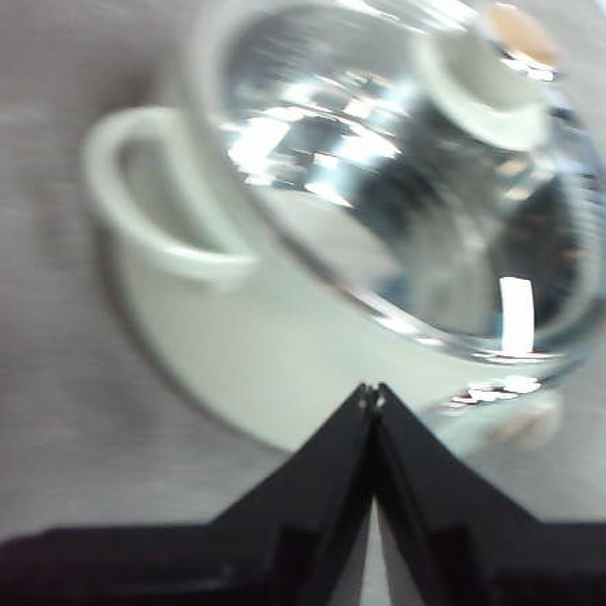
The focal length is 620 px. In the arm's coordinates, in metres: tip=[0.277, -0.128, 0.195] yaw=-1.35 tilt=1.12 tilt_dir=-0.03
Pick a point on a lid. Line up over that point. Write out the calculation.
Lid: at (418, 182)
Going straight down, the gripper lands at: (169, 602)
Error right in the picture ≈ 0.099 m
Error up in the picture ≈ 0.253 m
Picture right, in the arm's axes = (cos(yaw), sin(yaw)) = (cos(-1.35), sin(-1.35)) = (0.219, -0.976)
Picture up, in the arm's axes = (-sin(yaw), cos(yaw)) = (0.976, 0.219)
Move = error right × picture right + error up × picture up = 0.099 × (0.219, -0.976) + 0.253 × (0.976, 0.219) = (0.269, -0.041) m
New position = tip + move = (0.277, -0.128) + (0.269, -0.041) = (0.546, -0.169) m
Length of the move = √(0.269² + (-0.041)²) = 0.272 m
Already lined up (within 0.02 m)? 0.272 ≥ 0.02, so no
